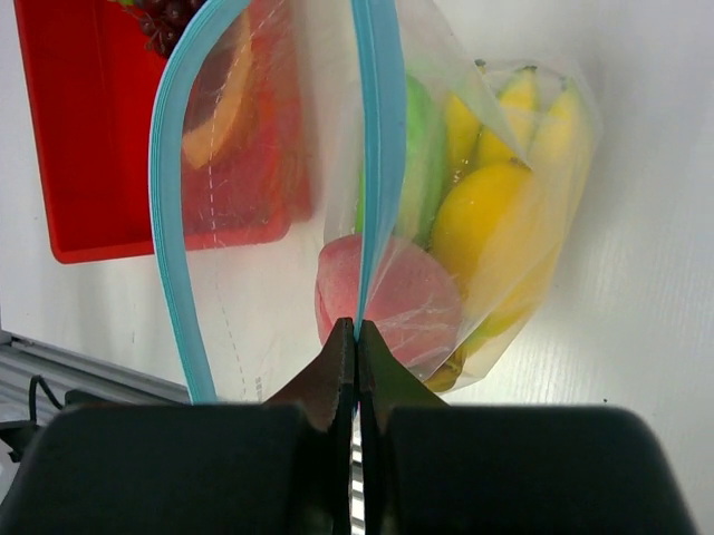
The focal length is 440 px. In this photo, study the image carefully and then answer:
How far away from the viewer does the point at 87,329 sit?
56.6 cm

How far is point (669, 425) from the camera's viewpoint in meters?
0.311

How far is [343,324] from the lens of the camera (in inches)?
5.34

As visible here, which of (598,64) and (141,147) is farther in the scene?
(141,147)

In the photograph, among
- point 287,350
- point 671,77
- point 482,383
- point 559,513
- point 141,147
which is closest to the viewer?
point 559,513

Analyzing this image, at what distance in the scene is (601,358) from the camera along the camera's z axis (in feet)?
1.063

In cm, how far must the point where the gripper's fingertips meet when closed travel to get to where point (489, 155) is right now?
16.4

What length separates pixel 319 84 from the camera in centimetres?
36.5

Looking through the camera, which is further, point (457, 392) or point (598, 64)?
point (457, 392)

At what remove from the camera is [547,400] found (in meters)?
0.343

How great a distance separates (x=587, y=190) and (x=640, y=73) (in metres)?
0.084

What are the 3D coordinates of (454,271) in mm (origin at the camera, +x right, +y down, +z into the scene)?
(55, -1, 259)

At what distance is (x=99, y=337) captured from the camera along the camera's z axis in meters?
0.557

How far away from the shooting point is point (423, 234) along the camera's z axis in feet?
0.860

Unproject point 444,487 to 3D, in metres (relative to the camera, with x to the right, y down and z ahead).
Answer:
(0.006, 0.015, 0.031)

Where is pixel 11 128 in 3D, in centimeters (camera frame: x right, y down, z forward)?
(-47.0, -19.3, 58.1)

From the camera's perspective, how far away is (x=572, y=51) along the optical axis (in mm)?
310

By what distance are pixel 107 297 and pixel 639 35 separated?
596 millimetres

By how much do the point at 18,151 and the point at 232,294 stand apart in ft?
1.362

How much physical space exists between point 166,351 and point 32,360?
10.79 inches

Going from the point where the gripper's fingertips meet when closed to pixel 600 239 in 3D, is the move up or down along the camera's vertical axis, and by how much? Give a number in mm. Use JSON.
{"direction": "up", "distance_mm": 44}

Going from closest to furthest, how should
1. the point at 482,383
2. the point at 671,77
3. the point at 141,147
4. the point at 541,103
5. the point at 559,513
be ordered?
the point at 559,513 → the point at 541,103 → the point at 671,77 → the point at 482,383 → the point at 141,147

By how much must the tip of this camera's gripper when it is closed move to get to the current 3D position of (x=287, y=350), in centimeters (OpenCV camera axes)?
(-7.2, 5.8, 28.2)

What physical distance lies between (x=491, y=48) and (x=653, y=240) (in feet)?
0.605

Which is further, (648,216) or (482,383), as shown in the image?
(482,383)

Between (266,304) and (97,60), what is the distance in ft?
1.143

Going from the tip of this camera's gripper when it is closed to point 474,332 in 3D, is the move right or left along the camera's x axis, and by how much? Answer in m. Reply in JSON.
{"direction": "right", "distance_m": 0.073}
